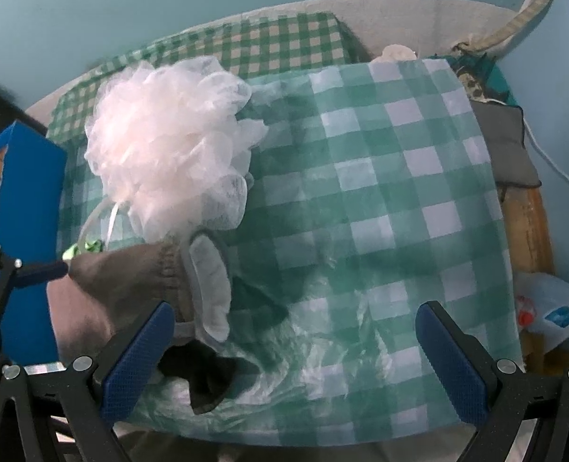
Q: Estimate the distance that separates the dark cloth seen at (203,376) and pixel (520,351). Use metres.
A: 0.307 m
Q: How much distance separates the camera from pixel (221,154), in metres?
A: 0.201 m
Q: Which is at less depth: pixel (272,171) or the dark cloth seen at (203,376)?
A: the dark cloth seen at (203,376)
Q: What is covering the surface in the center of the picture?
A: It is a green and white checkered covering.
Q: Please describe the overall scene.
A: A surface with a green and white checkered covering fills most of the view, with a crumpled white sheer material and a bundle of grayish-brown fabric resting on its left side. Dark gripper fingers with blue-gray pads extend into the picture from the lower corners. Part of a blue object is visible at the left edge, and assorted items lie beyond the covering on the right.
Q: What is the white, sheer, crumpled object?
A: It appears to be a bunched-up piece of thin, gauzy material.
